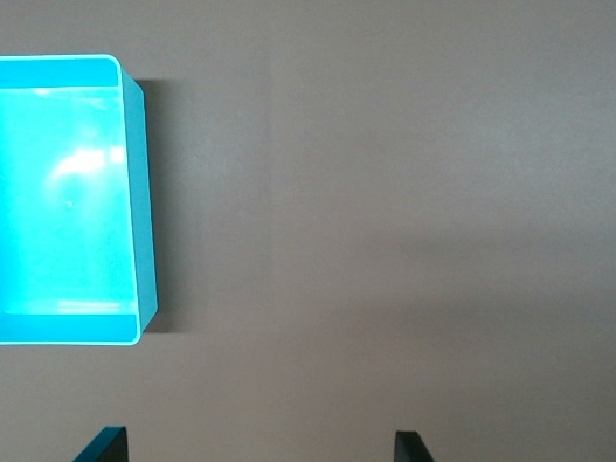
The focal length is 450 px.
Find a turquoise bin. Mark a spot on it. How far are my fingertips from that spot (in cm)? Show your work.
Where the fingertips would meet: at (261, 457), depth ≈ 16.4 cm
Turquoise bin: at (30, 143), depth ≈ 59.1 cm
Ahead = object depth - fingertip depth = 59.1 - 16.4 = 42.7 cm
Right of the fingertips ≈ -33.1 cm
Down from the fingertips ≈ -24.9 cm
Distance = sqrt(ahead^2 + right^2 + down^2) = sqrt(42.7^2 + (-33.1)^2 + (-24.9)^2) = 59.5 cm
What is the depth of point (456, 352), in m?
0.639
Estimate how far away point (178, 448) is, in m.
0.678
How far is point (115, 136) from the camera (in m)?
0.587
